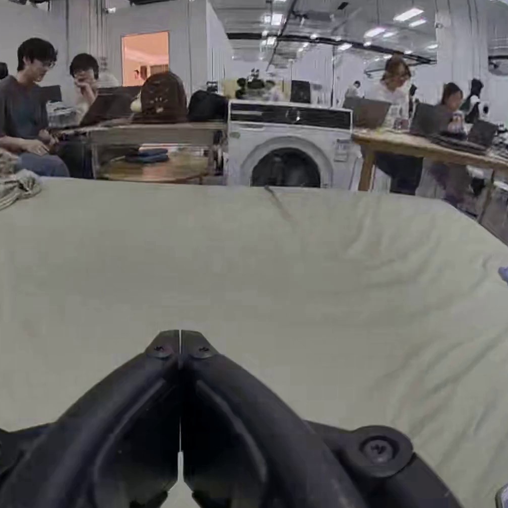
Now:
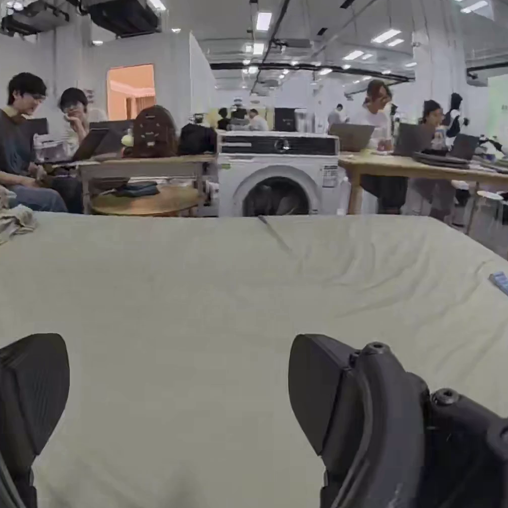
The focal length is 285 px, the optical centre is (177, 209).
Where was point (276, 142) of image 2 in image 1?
[287, 112]
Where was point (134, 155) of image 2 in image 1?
[143, 121]
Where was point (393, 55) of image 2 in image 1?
[415, 36]
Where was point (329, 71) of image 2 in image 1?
[348, 46]
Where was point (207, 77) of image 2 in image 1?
[224, 47]
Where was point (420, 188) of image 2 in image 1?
[435, 172]
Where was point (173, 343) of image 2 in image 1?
[166, 310]
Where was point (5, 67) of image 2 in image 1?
[16, 34]
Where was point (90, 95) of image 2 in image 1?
[103, 62]
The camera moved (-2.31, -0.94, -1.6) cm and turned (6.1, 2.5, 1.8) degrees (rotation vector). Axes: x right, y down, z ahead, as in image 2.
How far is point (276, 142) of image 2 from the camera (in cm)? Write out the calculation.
Match in image 1: (287, 112)
Lens distortion: too large to triangulate
Depth by eye ≈ 124.9 cm
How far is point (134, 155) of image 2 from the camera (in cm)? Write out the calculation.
Match in image 1: (143, 121)
Lens distortion: small
Corrected for the turn = (143, 121) rotated by (-6.1, -2.5, -1.8) degrees = (129, 154)
Shift in x = 129 - 134 = -5 px, too small to triangulate
Depth by eye ≈ 145.2 cm
